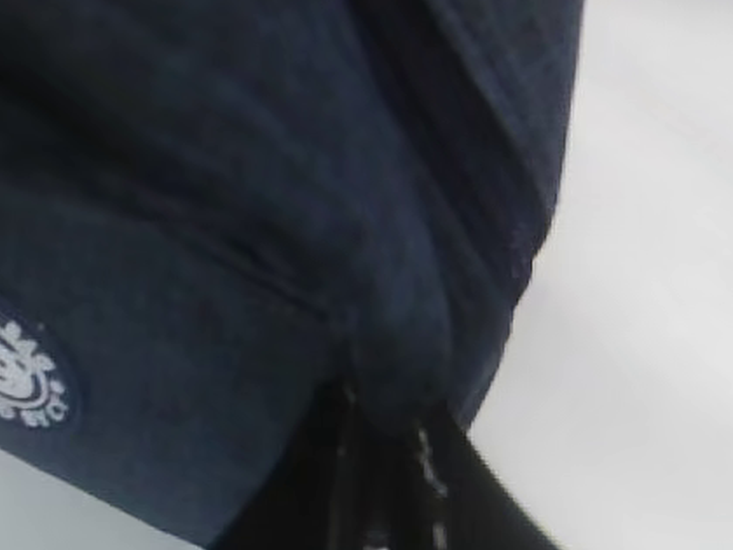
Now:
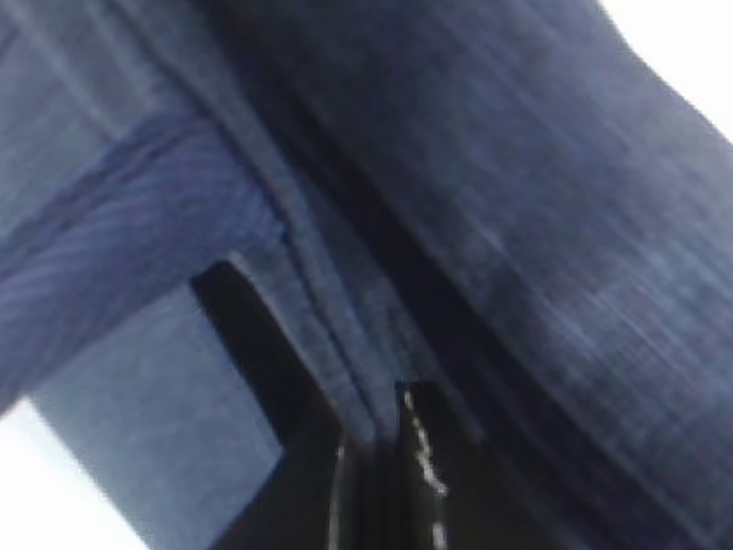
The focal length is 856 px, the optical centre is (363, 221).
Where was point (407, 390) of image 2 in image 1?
on the gripper
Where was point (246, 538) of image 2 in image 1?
on the gripper
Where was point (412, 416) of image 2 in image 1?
on the gripper
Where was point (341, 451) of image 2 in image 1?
on the gripper
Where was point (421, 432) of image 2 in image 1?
on the gripper
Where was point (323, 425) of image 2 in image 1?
on the gripper
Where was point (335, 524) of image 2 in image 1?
on the gripper
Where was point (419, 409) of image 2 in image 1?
on the gripper
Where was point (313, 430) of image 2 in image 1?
on the gripper
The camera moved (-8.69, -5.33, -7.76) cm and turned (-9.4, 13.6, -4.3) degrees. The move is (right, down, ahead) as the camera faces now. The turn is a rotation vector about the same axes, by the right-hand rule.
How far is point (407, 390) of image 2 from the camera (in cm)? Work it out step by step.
Same point in image 1: it moves with the camera, so can't triangulate
Estimated depth ≈ 11.3 cm
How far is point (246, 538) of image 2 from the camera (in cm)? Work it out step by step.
Same point in image 1: it moves with the camera, so can't triangulate
Estimated depth ≈ 8.0 cm
